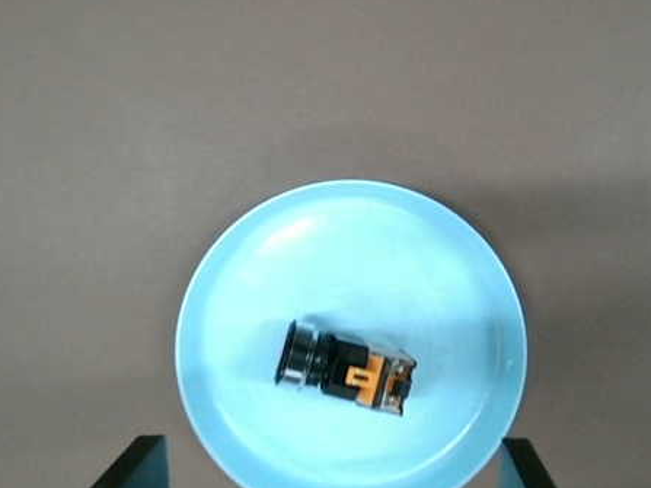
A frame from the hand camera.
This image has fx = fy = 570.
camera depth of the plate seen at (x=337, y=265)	0.305m
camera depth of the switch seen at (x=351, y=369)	0.277m
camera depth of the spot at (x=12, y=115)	0.322m
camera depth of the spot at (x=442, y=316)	0.304m
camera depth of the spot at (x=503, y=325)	0.296m
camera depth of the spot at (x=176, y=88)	0.314m
